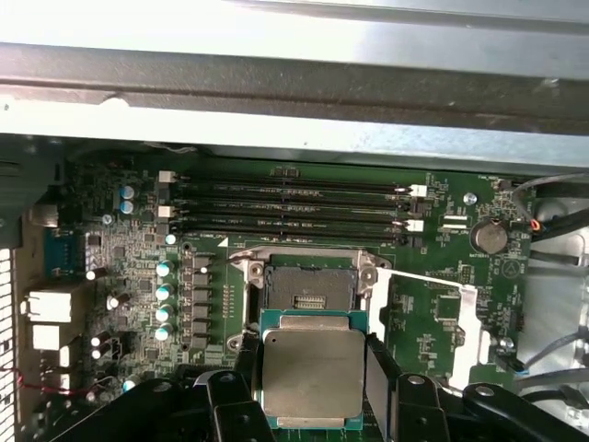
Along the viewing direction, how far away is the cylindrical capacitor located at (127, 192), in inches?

8.7 in.

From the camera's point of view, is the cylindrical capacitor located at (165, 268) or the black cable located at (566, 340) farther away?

The black cable.

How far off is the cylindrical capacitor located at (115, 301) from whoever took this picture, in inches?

8.8 in.

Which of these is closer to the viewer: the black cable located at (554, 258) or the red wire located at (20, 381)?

The red wire.

